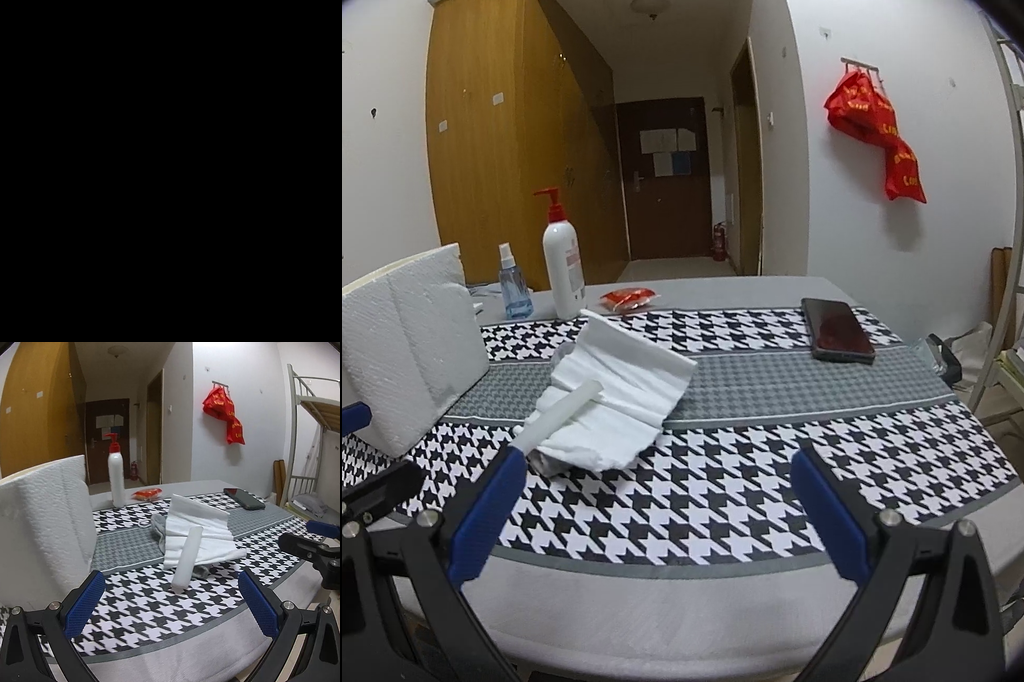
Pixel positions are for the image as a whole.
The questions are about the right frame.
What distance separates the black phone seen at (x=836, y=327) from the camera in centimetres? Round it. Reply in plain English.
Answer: About 38 cm.
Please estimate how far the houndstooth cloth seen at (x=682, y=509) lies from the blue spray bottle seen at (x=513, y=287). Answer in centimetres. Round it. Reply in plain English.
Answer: Best guess: 44 cm.
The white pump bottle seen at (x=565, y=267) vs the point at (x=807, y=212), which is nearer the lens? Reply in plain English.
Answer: Should be the white pump bottle seen at (x=565, y=267).
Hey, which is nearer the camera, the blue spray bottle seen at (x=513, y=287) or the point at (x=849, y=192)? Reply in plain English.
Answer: The blue spray bottle seen at (x=513, y=287) is closer.
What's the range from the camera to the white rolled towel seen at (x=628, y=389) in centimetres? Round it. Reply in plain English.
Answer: Somewhere near 26 cm.
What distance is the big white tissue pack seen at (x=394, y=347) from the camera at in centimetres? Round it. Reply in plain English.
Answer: Its depth is about 20 cm.
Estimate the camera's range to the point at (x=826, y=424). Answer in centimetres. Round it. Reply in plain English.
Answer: Approximately 24 cm.
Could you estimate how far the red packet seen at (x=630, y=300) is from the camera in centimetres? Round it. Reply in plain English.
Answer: 46 cm or so.
